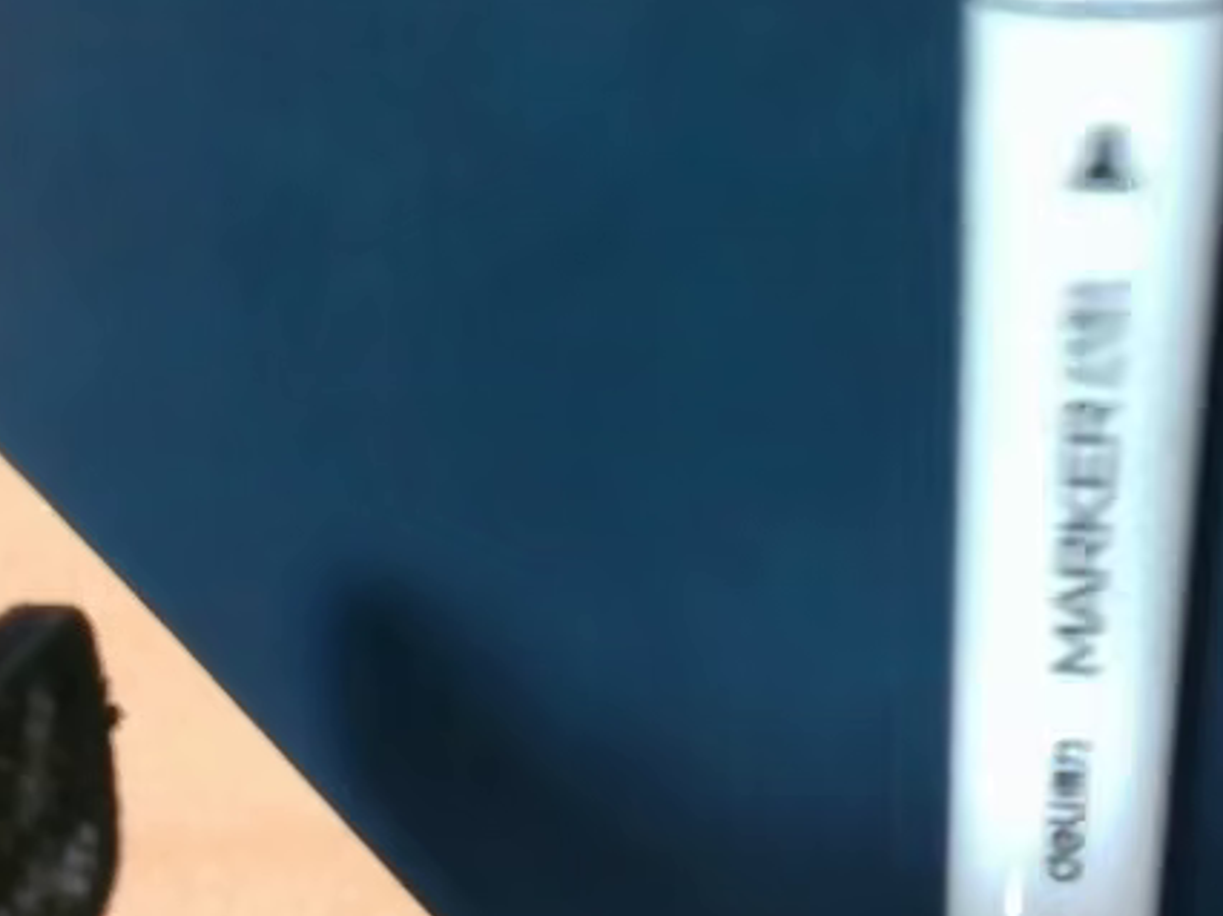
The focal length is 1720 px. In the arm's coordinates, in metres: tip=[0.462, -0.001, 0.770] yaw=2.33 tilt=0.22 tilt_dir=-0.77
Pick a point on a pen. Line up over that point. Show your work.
Pen: at (1106, 414)
Where the gripper would land: (829, 551)
Error right in the image ≈ 0.021 m
Error up in the image ≈ 0.022 m
Image right, in the arm's axes = (cos(yaw), sin(yaw)) = (cos(2.33), sin(2.33)) = (-0.688, 0.725)
Image up, in the arm's axes = (-sin(yaw), cos(yaw)) = (-0.725, -0.688)
Move = error right × image right + error up × image up = 0.021 × (-0.688, 0.725) + 0.022 × (-0.725, -0.688) = (-0.030, 0.000) m
Target = tip + move = (0.462, -0.001) + (-0.030, 0.000) = (0.432, -0.001) m
Length of the move = √((-0.030)² + 0.000²) = 0.030 m
Lined up already (within 0.02 m)? 0.030 ≥ 0.02, so no
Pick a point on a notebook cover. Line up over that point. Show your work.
Notebook cover: at (521, 216)
Where the gripper would land: (829, 551)
Error right in the image ≈ -0.025 m
Error up in the image ≈ 0.027 m
Image right, in the arm's axes = (cos(yaw), sin(yaw)) = (cos(2.33), sin(2.33)) = (-0.688, 0.725)
Image up, in the arm's axes = (-sin(yaw), cos(yaw)) = (-0.725, -0.688)
Move = error right × image right + error up × image up = -0.025 × (-0.688, 0.725) + 0.027 × (-0.725, -0.688) = (-0.002, -0.037) m
Target = tip + move = (0.462, -0.001) + (-0.002, -0.037) = (0.460, -0.038) m
Length of the move = √((-0.002)² + (-0.037)²) = 0.037 m
Lined up already (within 0.02 m)? 0.037 ≥ 0.02, so no
